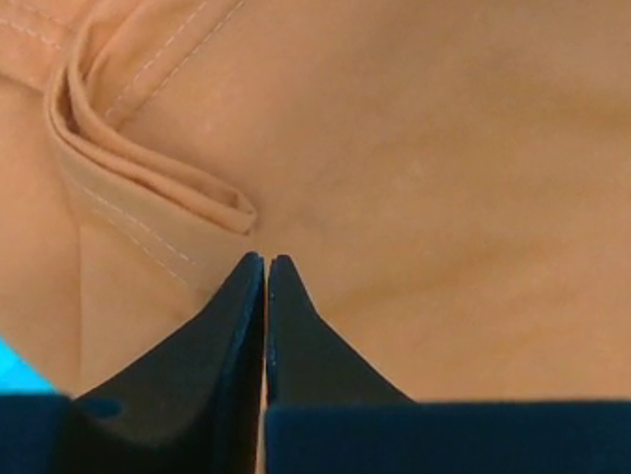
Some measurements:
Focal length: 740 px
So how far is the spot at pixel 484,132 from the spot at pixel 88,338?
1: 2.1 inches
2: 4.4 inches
2: 4.4 inches
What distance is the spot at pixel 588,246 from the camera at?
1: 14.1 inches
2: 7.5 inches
2: 7.5 inches
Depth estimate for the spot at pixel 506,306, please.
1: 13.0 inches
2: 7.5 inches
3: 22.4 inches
2: 7.5 inches
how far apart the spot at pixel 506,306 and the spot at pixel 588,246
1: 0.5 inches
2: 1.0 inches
2: 1.0 inches
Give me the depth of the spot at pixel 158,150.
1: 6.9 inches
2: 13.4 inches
1: 6.9 inches
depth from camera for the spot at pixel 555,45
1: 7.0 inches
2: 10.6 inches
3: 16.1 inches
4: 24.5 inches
1: 7.0 inches
